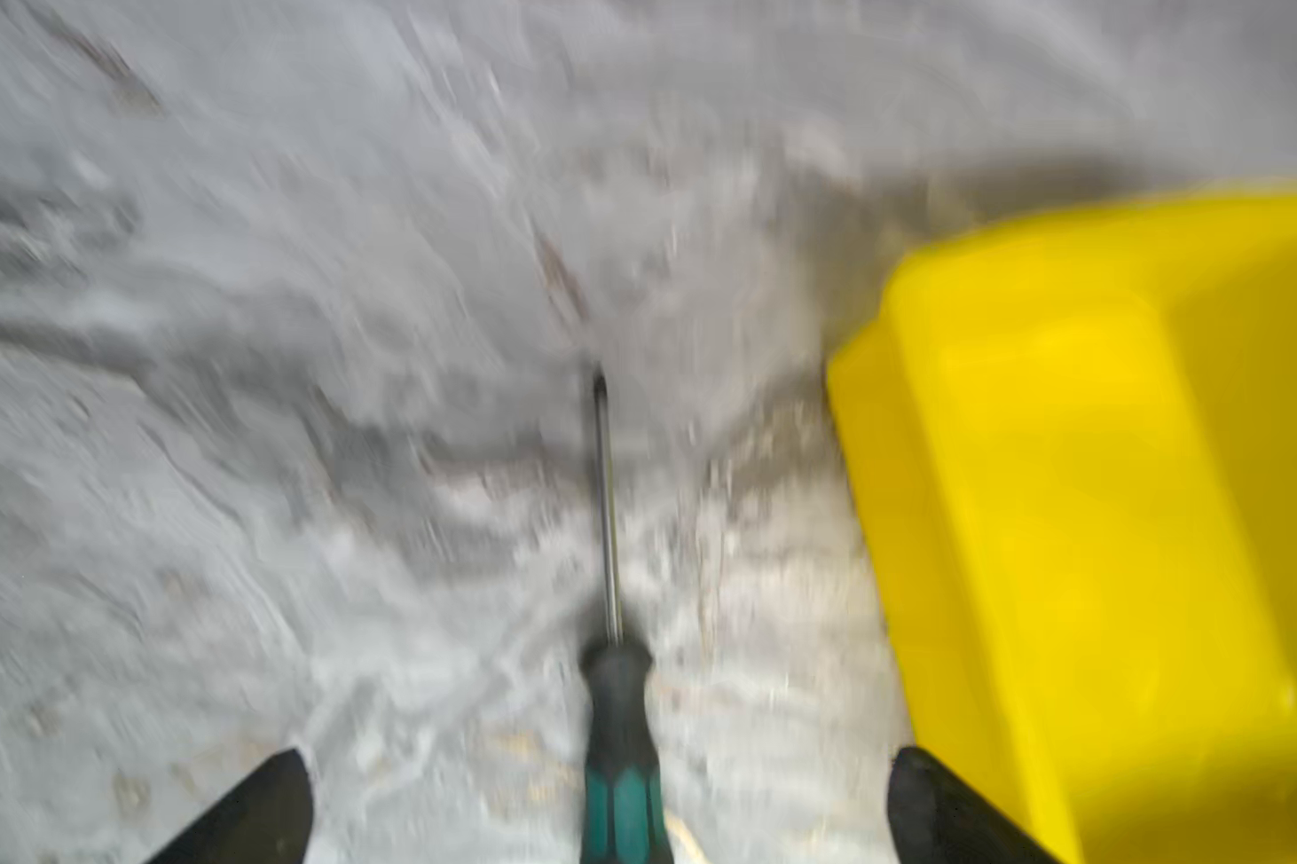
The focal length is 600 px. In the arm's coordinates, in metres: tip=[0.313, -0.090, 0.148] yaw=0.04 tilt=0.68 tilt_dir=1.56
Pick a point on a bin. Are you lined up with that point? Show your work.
Bin: pixel (1149, 548)
Where the gripper would land if lowered vertically: (590, 691)
Gap right in the picture ~ 0.235 m
Gap up in the picture ~ 0.049 m
Picture right, in the arm's axes = (cos(yaw), sin(yaw)) = (cos(0.04), sin(0.04)) = (0.999, 0.040)
Picture up, in the arm's axes = (-sin(yaw), cos(yaw)) = (-0.040, 0.999)
Move = gap right * picture right + gap up * picture up = 0.235 * (0.999, 0.040) + 0.049 * (-0.040, 0.999) = (0.233, 0.058) m
New position = tip + move = (0.313, -0.090) + (0.233, 0.058) = (0.546, -0.032) m
Distance to move = sqrt(0.233**2 + 0.058**2) = 0.240 m
Lined up (within 0.02 m)? 0.240 >= 0.02, so no
